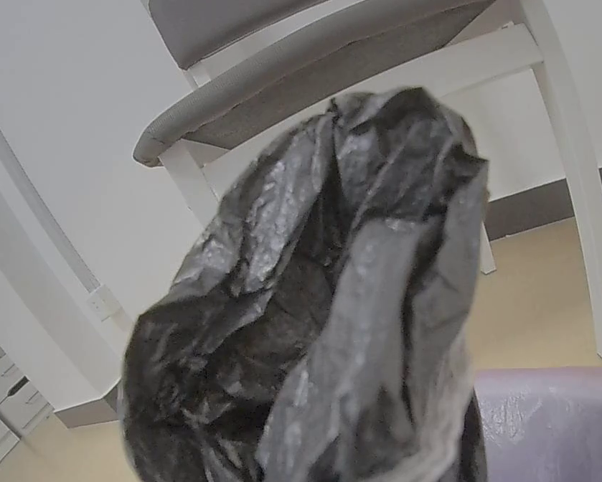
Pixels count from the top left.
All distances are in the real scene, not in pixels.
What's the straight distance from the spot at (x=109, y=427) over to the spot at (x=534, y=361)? 1216 millimeters
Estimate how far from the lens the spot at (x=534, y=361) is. 419 millimeters
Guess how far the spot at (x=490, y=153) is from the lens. 790 millimeters
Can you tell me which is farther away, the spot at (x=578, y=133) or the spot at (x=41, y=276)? the spot at (x=41, y=276)
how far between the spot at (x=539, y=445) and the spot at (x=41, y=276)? 1301 millimeters
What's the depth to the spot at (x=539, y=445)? 99 millimeters
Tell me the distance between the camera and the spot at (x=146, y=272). 925 millimeters
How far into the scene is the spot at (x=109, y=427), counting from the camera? 1042 millimeters
